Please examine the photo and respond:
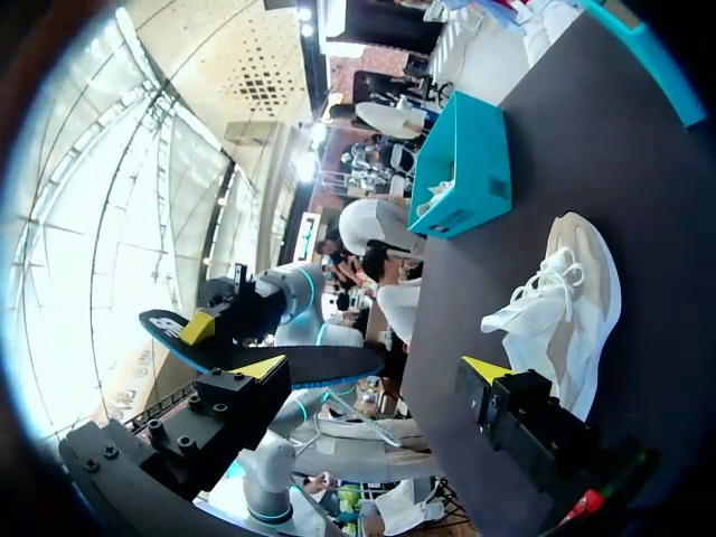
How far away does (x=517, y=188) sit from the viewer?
39.8 centimetres

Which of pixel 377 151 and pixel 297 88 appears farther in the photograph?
pixel 297 88

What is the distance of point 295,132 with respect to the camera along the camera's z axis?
5.269 meters

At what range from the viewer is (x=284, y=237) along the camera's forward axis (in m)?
6.515

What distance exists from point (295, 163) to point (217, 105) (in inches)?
113.82

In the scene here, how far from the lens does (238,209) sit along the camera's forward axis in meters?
5.504

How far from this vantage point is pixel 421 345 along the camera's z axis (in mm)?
849

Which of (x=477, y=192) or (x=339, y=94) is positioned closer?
(x=477, y=192)

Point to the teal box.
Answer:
[465,167]

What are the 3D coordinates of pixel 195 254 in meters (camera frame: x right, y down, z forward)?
(-4.189, -0.486, 4.340)

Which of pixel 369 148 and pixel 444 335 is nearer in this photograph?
pixel 444 335

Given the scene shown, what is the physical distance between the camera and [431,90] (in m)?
3.269

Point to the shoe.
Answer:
[559,303]

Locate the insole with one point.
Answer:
(324, 364)

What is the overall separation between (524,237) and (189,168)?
5.896 meters

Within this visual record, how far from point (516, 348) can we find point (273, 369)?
0.260 metres

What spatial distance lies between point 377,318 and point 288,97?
598.7 cm

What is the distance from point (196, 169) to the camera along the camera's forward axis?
3.812 m

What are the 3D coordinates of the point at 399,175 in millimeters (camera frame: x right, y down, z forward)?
(420, -1637, 3595)

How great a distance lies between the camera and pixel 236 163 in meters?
5.131
